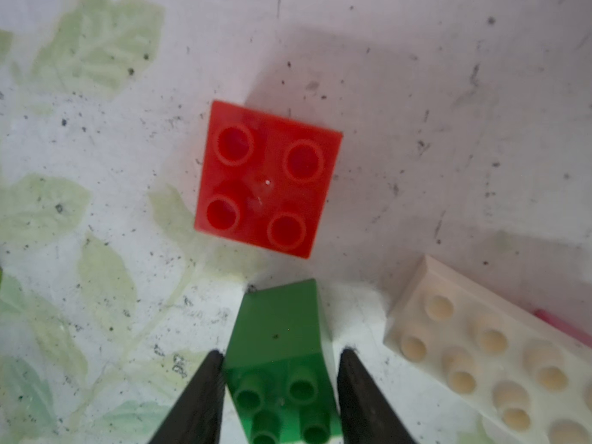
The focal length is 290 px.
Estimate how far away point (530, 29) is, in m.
0.091
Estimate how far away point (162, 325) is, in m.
0.133
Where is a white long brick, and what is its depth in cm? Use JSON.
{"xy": [509, 357], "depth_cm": 8.8}
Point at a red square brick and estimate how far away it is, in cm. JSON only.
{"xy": [268, 179], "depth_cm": 7.2}
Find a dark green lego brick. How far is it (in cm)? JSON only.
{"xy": [281, 330], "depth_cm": 9.6}
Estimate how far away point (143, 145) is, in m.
0.111
